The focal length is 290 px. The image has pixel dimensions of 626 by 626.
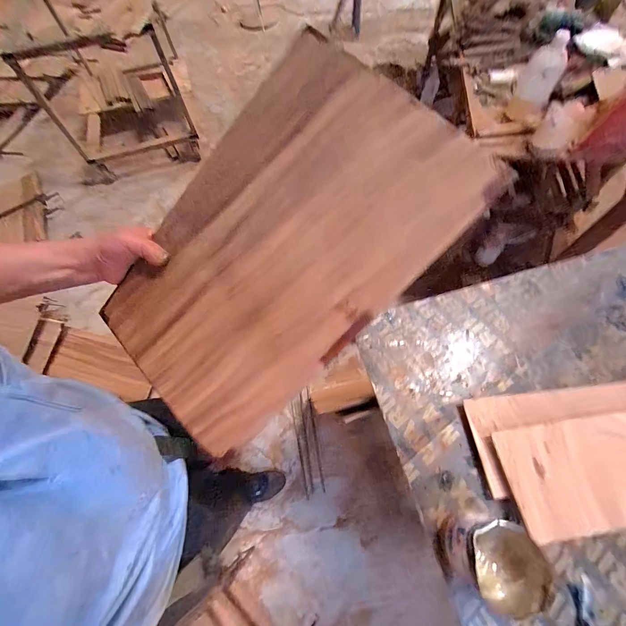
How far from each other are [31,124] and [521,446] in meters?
2.875

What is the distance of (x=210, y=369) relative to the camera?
0.374 m

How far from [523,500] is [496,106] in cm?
109.3

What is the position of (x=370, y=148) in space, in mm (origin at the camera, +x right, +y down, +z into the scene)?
(61, -175, 310)

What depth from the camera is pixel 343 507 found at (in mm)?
1071

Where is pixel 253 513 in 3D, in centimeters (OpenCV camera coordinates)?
(-22.2, 74.4, 108.2)

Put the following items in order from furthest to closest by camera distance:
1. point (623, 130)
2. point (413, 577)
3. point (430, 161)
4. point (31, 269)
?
point (413, 577) → point (623, 130) → point (31, 269) → point (430, 161)

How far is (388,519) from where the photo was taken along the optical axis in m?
1.045

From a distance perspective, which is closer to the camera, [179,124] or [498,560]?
[498,560]

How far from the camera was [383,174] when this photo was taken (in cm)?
30.7

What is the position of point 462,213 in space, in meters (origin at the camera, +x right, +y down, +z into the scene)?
(0.148, -0.099, 0.289)

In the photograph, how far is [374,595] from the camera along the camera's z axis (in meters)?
0.963

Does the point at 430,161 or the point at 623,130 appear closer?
the point at 430,161

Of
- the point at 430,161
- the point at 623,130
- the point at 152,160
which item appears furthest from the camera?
the point at 152,160

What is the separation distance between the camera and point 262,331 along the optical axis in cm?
34.7

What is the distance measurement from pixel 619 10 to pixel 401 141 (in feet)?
5.977

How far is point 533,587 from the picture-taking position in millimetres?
327

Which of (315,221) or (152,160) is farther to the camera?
(152,160)

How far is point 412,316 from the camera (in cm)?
58.0

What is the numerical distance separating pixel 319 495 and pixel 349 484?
118mm

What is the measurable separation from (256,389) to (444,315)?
407mm

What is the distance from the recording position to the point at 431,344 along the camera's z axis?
55.7 centimetres

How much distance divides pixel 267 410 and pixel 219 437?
78 millimetres
